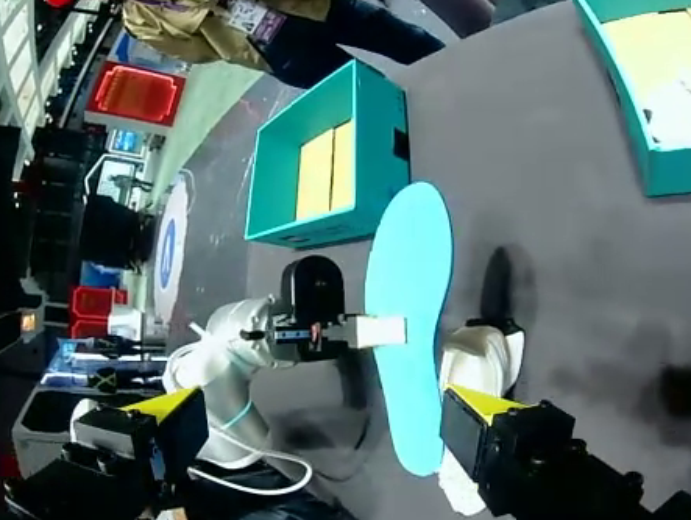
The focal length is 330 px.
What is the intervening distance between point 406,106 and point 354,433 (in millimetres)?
666

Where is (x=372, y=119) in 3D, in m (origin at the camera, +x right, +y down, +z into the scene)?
(0.048, -0.242, 0.534)

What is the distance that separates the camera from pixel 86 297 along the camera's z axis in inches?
217.71

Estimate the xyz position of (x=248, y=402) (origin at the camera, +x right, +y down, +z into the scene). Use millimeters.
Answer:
(-133, 198, 418)

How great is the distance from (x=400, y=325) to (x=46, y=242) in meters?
7.878

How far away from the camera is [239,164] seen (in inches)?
132.18

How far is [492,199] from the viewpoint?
18.23 inches

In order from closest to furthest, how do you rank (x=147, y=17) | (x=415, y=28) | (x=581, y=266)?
(x=581, y=266), (x=147, y=17), (x=415, y=28)

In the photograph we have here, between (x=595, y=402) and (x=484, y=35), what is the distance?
2.040 feet

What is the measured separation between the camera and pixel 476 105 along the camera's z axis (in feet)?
1.610

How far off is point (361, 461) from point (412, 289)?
491mm

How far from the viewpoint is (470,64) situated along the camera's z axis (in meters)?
0.500

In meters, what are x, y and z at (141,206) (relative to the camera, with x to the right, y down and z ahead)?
(-4.563, -1.248, 6.361)

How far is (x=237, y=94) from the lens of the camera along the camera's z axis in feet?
12.432

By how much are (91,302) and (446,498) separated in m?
7.680

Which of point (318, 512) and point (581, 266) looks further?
point (318, 512)

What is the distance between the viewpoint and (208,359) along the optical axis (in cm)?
38.6

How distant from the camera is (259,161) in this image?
31.20 inches

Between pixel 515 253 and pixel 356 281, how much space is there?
327 mm

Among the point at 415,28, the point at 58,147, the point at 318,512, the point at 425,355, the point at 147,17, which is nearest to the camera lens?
the point at 425,355

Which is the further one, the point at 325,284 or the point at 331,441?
the point at 331,441

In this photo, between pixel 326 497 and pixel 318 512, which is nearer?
pixel 326 497

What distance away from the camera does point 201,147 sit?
4.590 meters
